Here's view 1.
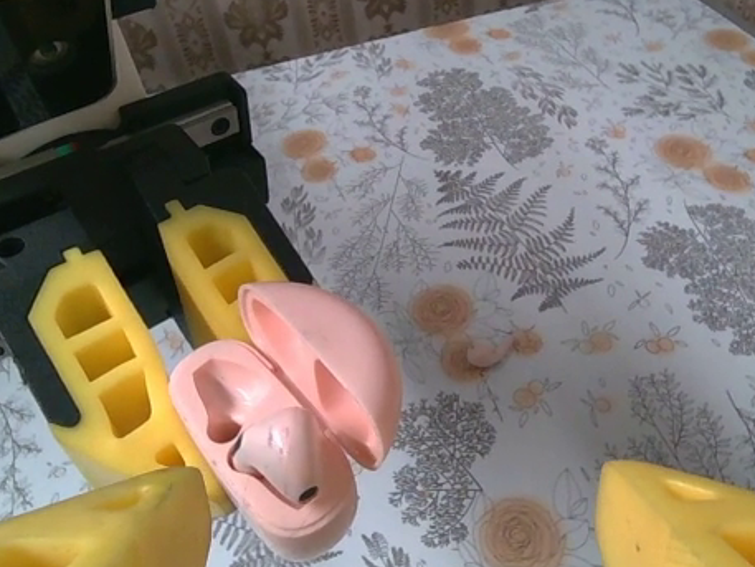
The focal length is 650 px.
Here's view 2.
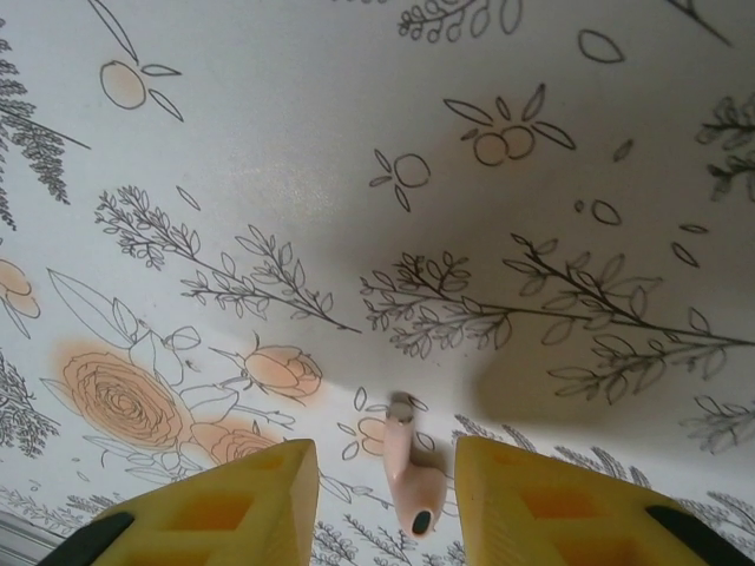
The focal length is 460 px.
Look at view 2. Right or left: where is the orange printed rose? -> Left.
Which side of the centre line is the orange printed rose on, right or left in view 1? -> Right.
